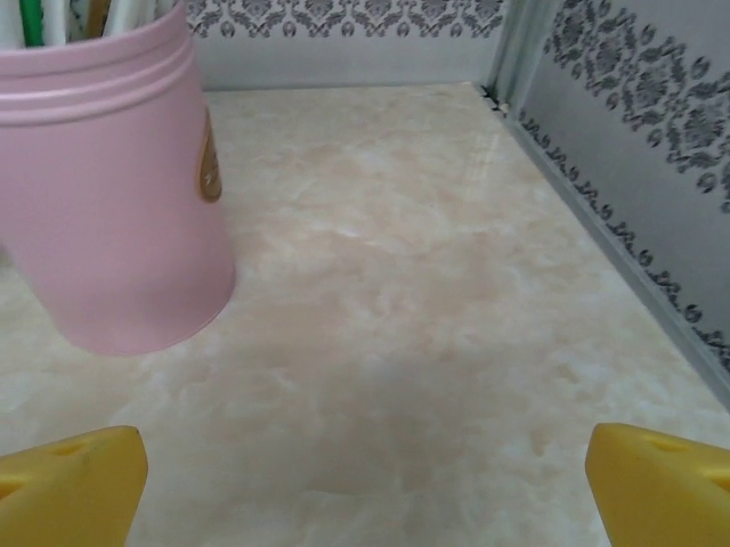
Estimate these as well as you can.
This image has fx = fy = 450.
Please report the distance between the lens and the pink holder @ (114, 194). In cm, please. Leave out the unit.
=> 17.0
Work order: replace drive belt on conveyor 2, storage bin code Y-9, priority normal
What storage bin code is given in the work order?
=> Y-9
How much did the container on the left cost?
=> The photo can't tell us that.
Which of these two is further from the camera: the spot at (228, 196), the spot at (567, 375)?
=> spot at (228, 196)
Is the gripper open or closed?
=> It is open.
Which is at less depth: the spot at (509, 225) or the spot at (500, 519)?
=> spot at (500, 519)
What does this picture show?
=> A pink container holding several upright stick-like items stands on a beige marbled surface beside walls with a dark ornamental pattern, with two yellow gripper fingers at the bottom edges.
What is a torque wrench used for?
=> It tightens nuts and bolts to a set torque.
